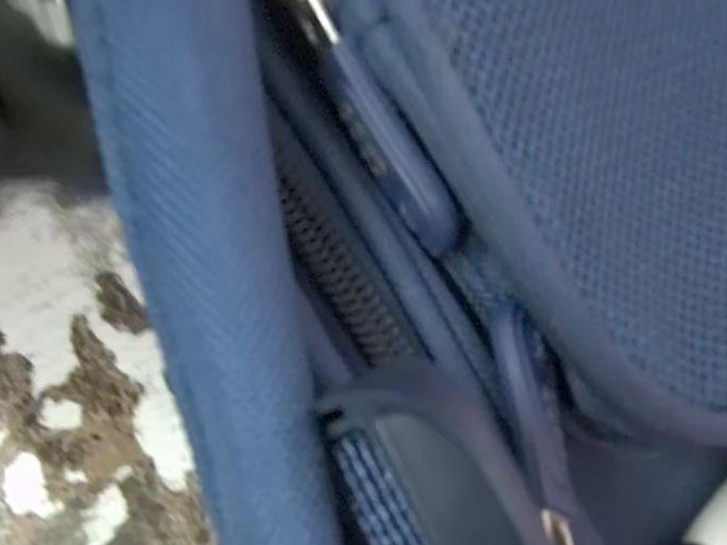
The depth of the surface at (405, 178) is 9.3 cm.
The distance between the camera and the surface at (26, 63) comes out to 9.0 cm.
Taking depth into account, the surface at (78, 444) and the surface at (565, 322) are 13.1 cm apart.
